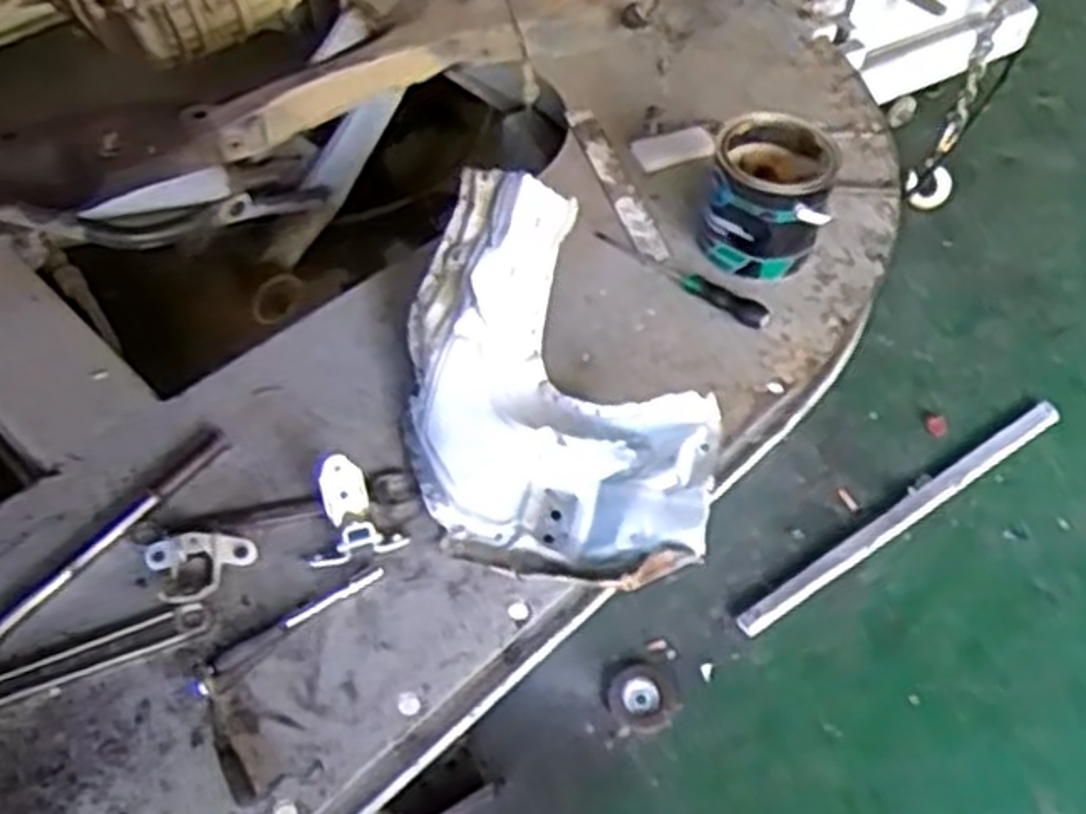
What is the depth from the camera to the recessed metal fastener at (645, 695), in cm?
160.1
